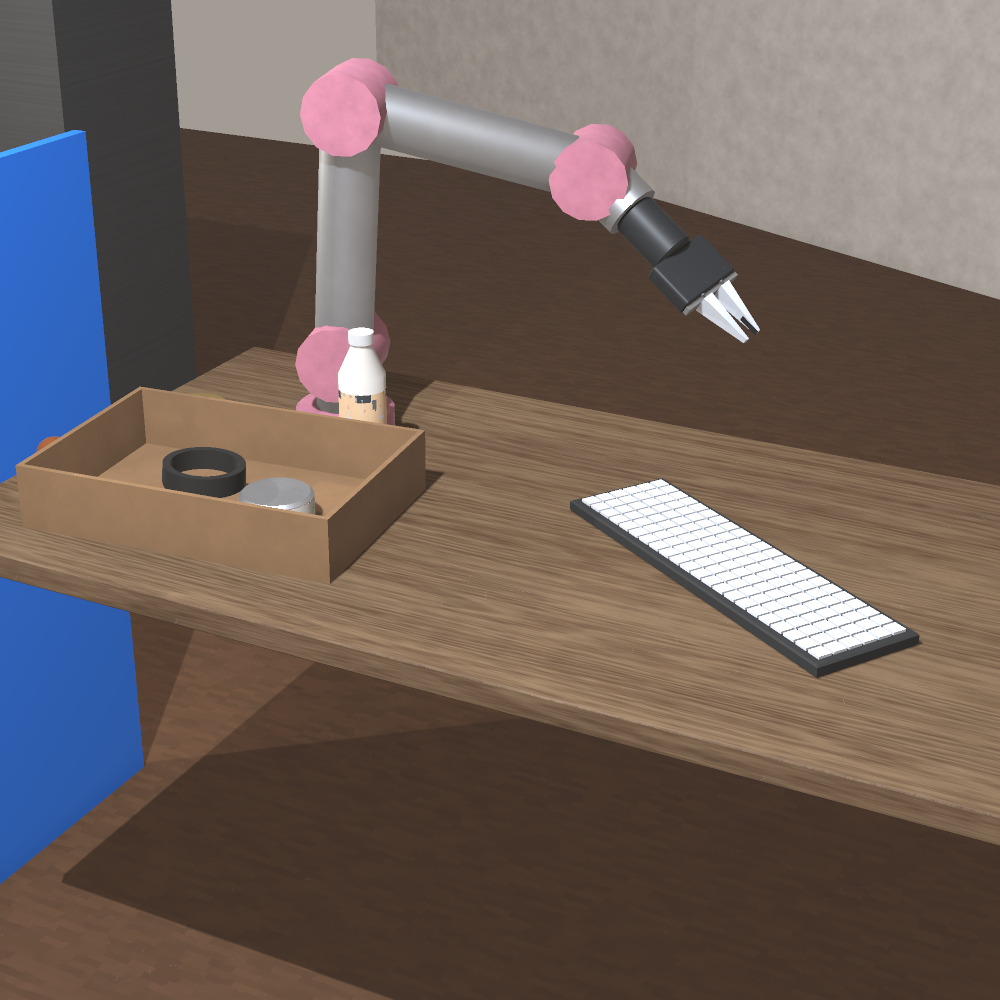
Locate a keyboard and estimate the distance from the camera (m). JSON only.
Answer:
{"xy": [746, 577], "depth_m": 1.807}

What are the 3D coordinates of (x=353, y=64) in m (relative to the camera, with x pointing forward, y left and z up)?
(2.025, 0.171, 0.509)

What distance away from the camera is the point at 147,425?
2143mm

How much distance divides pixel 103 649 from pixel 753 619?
1.376m

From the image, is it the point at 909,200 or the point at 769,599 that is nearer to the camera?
the point at 769,599

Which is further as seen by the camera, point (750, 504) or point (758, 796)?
point (758, 796)

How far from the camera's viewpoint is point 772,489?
205.0 centimetres

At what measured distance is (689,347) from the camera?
4880mm

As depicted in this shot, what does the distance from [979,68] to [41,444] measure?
12.612 ft

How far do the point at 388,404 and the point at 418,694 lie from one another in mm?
1085

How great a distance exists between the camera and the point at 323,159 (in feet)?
6.688

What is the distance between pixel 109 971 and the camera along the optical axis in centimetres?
247.3

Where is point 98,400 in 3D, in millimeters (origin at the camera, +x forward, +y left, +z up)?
(2640, 611, 151)

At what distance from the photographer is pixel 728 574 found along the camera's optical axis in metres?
1.813

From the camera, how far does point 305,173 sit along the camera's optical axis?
662.8 centimetres

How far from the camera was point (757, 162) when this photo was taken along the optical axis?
5905 millimetres

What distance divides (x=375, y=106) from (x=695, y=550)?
24.56 inches

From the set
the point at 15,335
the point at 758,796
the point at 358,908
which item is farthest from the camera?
the point at 758,796
